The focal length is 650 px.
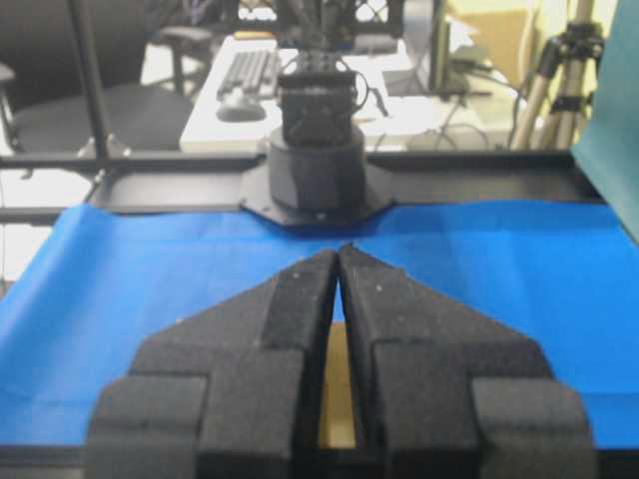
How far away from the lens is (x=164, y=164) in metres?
0.89

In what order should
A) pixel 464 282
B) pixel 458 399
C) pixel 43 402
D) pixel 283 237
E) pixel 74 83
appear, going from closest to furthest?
1. pixel 458 399
2. pixel 43 402
3. pixel 464 282
4. pixel 283 237
5. pixel 74 83

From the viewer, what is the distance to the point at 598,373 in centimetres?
53.4

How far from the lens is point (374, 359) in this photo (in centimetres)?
9.2

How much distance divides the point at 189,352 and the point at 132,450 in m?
0.01

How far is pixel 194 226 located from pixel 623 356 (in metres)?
0.47

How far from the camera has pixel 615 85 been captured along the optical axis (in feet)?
2.38

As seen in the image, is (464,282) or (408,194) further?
(408,194)

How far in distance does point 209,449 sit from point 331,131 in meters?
0.65

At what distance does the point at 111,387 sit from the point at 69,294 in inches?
24.04

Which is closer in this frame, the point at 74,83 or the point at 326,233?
the point at 326,233

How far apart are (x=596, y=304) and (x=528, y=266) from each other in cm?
8.1

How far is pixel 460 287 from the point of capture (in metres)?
0.64

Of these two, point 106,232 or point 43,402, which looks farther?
point 106,232

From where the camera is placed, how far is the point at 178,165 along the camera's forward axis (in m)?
0.89

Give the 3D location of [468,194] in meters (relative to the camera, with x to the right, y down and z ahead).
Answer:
(0.183, -0.069, 0.823)

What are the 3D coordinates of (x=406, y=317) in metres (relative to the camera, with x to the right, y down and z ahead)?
(0.013, 0.011, 0.101)

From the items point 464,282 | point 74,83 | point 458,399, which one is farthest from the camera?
point 74,83

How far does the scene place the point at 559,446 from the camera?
0.255ft

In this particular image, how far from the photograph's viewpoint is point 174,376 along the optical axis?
0.08 metres

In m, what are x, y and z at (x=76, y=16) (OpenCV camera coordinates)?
(-0.305, -0.285, 0.792)

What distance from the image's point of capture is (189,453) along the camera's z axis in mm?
79

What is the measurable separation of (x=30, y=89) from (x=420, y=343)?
2.17m
